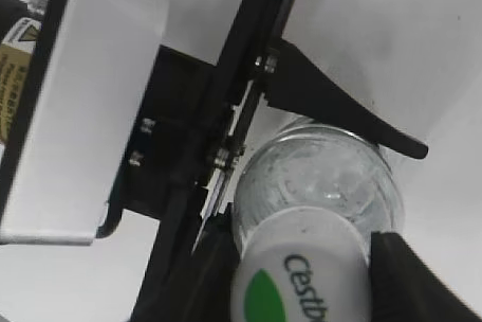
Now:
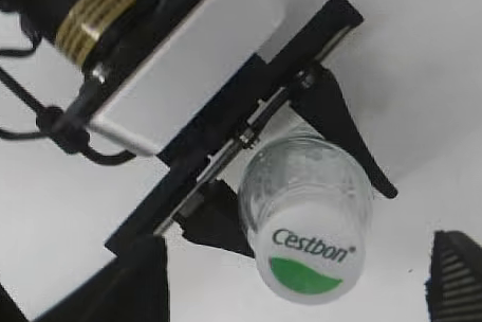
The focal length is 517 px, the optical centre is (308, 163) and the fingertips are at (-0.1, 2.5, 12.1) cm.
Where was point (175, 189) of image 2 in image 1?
[174, 238]
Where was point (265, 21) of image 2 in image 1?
[144, 33]
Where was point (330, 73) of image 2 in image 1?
[290, 45]
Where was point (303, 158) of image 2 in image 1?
[287, 163]
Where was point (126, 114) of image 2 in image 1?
[30, 214]
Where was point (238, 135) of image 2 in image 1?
[214, 158]
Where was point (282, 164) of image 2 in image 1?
[263, 182]
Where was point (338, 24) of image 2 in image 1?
out of view
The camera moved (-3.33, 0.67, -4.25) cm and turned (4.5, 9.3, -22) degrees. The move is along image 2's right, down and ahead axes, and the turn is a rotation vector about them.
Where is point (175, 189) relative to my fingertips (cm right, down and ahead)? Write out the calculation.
Same point in image 1: (174, 238)
Lens distortion: small
Without the rotation = (174, 238) rotated by (-4.5, -9.3, 22) degrees = (51, 208)
Disparity in x = 51 - 175 = -124 px
Pixels from centre = 51 - 308 = -257 px
Depth = (focal length * move right - pixels from centre * move ahead) / disparity = (517 * (-3.33) - (-257) * (-4.25)) / (-124) = (-1721.61 - 1092.25) / (-124) = -2813.86 / (-124) = 22.7 cm
Right of the camera = (x - centre x) * depth / focal length = (175 - 308) * 22.7 / 517 = -5.8 cm
Down from the camera = (y - centre y) * depth / focal length = (189 - 163) * 22.7 / 517 = 1.1 cm
Offset = (right, down, depth) - fingertips = (-5.8, 1.1, 22.7) - (-0.1, 2.5, 12.1) = (-5.7, -1.4, 10.6) cm
If I closed now, would that point be between the fingertips? no
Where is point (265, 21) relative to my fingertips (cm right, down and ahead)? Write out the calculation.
Same point in image 1: (144, 33)
Lens distortion: small
Without the rotation = (144, 33) rotated by (-4.5, -9.3, 22) degrees = (110, -1)
Disparity in x = 110 - 265 = -155 px
Pixels from centre = 110 - 308 = -198 px
Depth = (focal length * move right - pixels from centre * move ahead) / disparity = (517 * (-3.33) - (-198) * (-4.25)) / (-155) = (-1721.61 - 841.5) / (-155) = -2563.11 / (-155) = 16.5 cm
Right of the camera = (x - centre x) * depth / focal length = (265 - 308) * 16.5 / 517 = -1.4 cm
Down from the camera = (y - centre y) * depth / focal length = (21 - 163) * 16.5 / 517 = -4.5 cm
Offset = (right, down, depth) - fingertips = (-1.4, -4.5, 16.5) - (-0.1, 2.5, 12.1) = (-1.3, -7.0, 4.4) cm
If I closed now, would that point be between the fingertips? no
